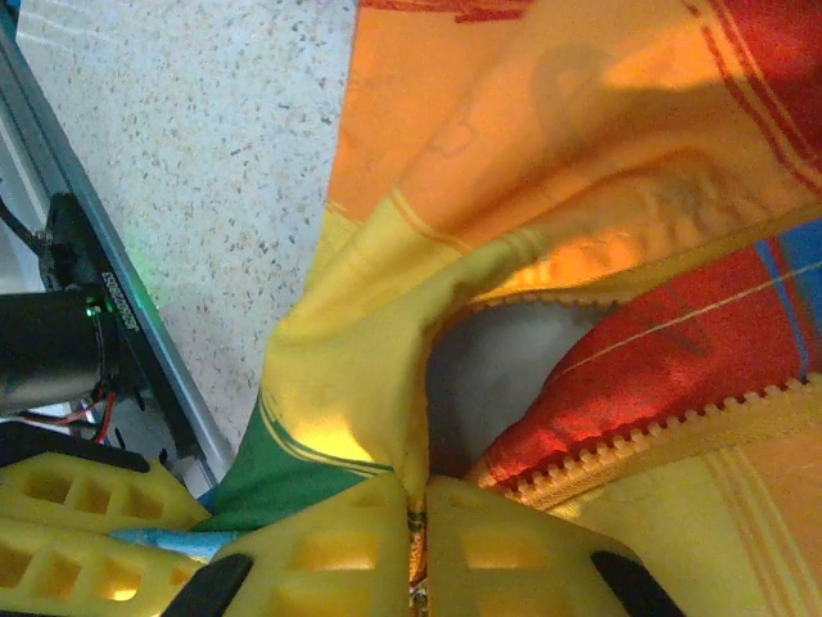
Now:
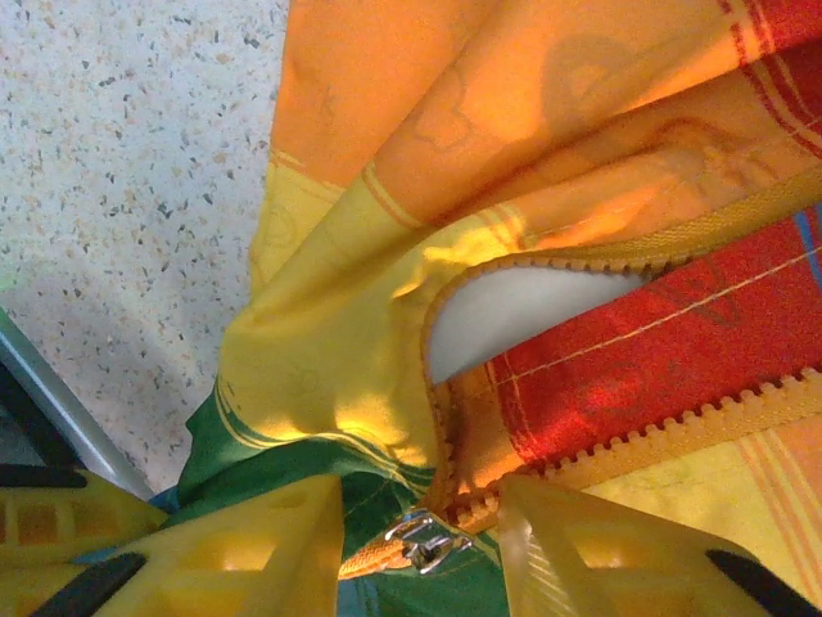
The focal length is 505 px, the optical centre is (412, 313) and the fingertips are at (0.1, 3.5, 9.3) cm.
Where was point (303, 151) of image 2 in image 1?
[348, 199]
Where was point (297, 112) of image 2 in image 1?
[347, 171]
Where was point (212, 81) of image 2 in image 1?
[299, 150]
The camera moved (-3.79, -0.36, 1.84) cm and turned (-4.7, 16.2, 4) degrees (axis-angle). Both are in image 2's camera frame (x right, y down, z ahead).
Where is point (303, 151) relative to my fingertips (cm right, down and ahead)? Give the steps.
Match in image 1: (348, 199)
Lens distortion: small
With the camera's turn undone = (348, 199) rotated by (4.7, -16.2, -4) degrees = (179, 153)
Shift in x = 179 − 303 = -124 px
Pixels from centre = 179 − 412 = -233 px
Depth = (focal length × move right − pixels from centre × move ahead) / shift = (505 × (-3.79) − (-233) × 1.84) / (-124) = (-1913.95 − (-428.72)) / (-124) = -1485.23 / (-124) = 12.0 cm
Right of the camera = (x − centre x) × depth / focal length = (303 − 412) × 12.0 / 505 = -2.6 cm
Down from the camera = (y − centre y) × depth / focal length = (151 − 313) × 12.0 / 505 = -3.8 cm
From the fingertips = (right, down, depth) − fingertips = (-2.6, -3.8, 12.0) − (0.1, 3.5, 9.3) = (-2.7, -7.3, 2.7) cm
If I closed now, would that point be between the fingertips? no
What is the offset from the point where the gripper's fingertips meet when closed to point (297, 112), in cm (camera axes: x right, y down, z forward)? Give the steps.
Match in image 1: (347, 171)
Lens distortion: small
With the camera's turn undone = (347, 171) rotated by (4.7, -16.2, -4) degrees = (175, 121)
Shift in x = 175 − 297 = -122 px
Pixels from centre = 175 − 412 = -237 px
Depth = (focal length × move right − pixels from centre × move ahead) / shift = (505 × (-3.79) − (-237) × 1.84) / (-122) = (-1913.95 − (-436.08)) / (-122) = -1477.87 / (-122) = 12.1 cm
Right of the camera = (x − centre x) × depth / focal length = (297 − 412) × 12.1 / 505 = -2.8 cm
Down from the camera = (y − centre y) × depth / focal length = (112 − 313) × 12.1 / 505 = -4.8 cm
From the fingertips = (right, down, depth) − fingertips = (-2.8, -4.8, 12.1) − (0.1, 3.5, 9.3) = (-2.9, -8.3, 2.8) cm
If I closed now, would that point be between the fingertips? no
